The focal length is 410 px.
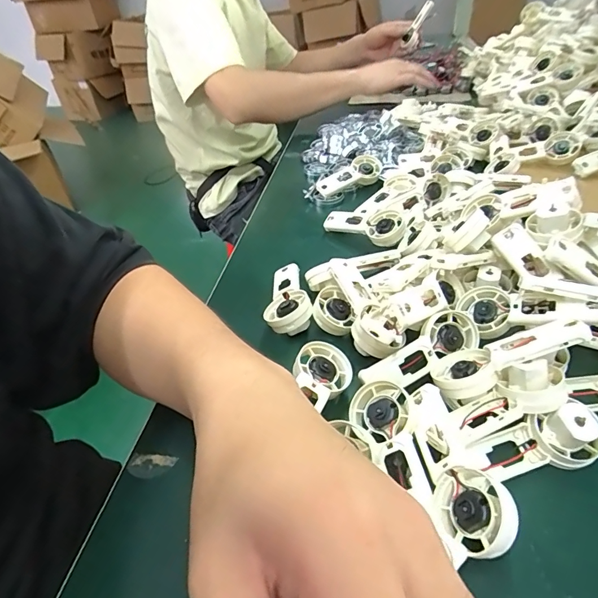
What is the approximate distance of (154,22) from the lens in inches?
32.00

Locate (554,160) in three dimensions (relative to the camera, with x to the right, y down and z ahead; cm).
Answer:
(31.9, -17.3, 51.4)

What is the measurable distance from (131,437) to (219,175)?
2.104 ft

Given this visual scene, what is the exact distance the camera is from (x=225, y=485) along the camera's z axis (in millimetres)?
127

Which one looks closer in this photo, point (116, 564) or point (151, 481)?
point (116, 564)

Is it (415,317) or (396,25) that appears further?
(396,25)

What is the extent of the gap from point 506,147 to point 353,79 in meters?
0.408

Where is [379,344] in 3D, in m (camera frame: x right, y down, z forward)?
(0.058, 0.033, 0.295)

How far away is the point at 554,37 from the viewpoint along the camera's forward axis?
669 millimetres

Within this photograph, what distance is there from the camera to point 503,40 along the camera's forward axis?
0.836 meters

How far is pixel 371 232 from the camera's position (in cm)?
44.0

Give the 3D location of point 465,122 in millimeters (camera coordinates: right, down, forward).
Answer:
(250, -265, 621)

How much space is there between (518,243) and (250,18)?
2.982 ft

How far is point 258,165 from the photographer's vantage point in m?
1.023

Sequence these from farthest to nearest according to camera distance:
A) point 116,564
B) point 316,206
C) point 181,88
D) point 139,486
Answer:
point 181,88 > point 316,206 > point 139,486 > point 116,564

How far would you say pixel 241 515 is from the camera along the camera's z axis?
4.59 inches

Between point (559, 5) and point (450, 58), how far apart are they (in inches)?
11.26

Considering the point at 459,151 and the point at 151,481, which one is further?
the point at 459,151

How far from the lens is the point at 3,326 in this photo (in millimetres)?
261

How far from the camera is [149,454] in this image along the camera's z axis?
26.8cm

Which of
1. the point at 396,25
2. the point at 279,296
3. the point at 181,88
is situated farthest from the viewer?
the point at 396,25

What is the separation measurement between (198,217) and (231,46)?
466 mm

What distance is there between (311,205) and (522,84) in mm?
412
